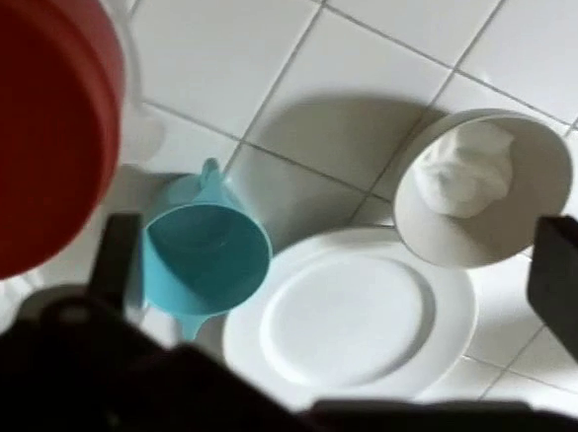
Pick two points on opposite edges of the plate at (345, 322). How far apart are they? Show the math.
Actual span ≈ 20.8 cm
Edge pixels: (224, 326), (475, 306)
Span in pixels = √((475 − 224)² + (326 − 306)²) = 252 px
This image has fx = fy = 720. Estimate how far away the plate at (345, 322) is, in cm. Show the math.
Distance from the camera = focal length × actual span ÷ span in pixels = 720 × 20.8 ÷ 252 = 59.4 cm
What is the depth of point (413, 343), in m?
0.622
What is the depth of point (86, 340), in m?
0.108
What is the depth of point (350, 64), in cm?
50.0
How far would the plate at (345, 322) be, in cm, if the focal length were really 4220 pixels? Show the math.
Distance from the camera = focal length × actual span ÷ span in pixels = 4220 × 20.8 ÷ 252 = 348.3 cm
